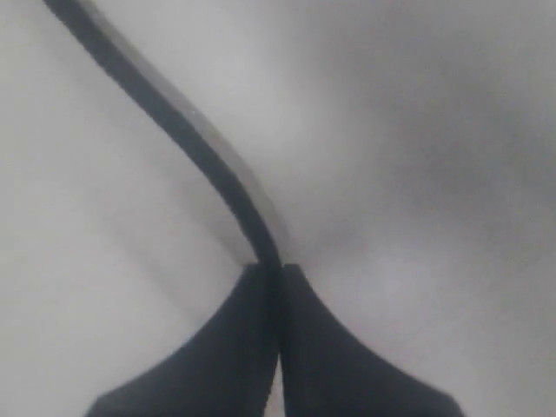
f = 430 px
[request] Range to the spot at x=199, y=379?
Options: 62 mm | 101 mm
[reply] 62 mm
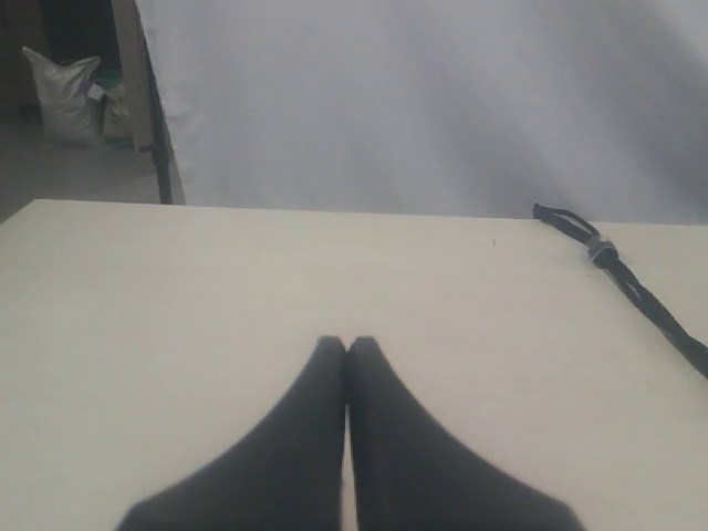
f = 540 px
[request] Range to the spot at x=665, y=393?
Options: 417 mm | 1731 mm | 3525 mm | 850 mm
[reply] 417 mm
